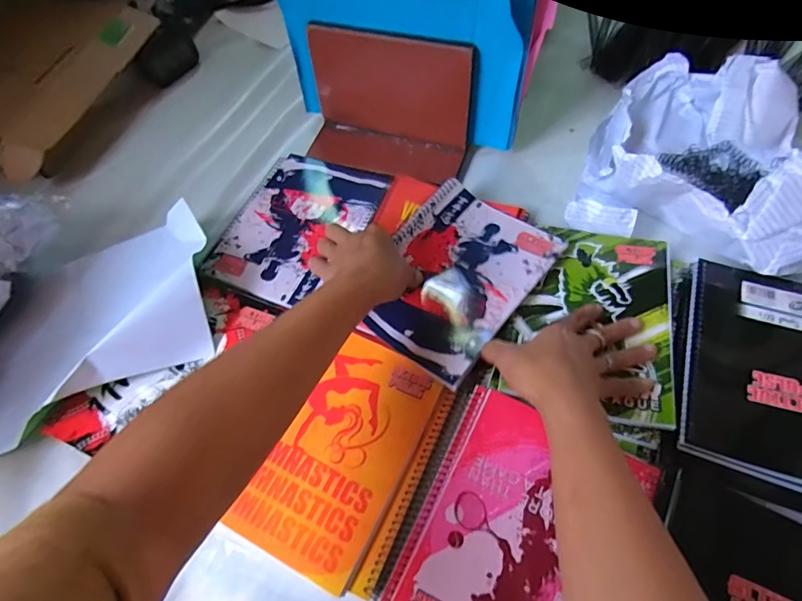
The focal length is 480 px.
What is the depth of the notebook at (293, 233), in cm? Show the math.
Endpoints: (200, 271), (391, 178)
Actual size ≈ 24.7 cm
Size in the image = sqrt((391 - 200)^2 + (271 - 178)^2) = 212 px
Depth = focal length * actual size / size in the image = 480 * 24.7 / 212 = 55.9 cm
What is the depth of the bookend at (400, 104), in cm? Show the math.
Endpoints: (312, 70), (472, 70)
Actual size ≈ 18.7 cm
Size in the image = 472 - 312 = 160 px
Depth = focal length * actual size / size in the image = 480 * 18.7 / 160 = 56.1 cm
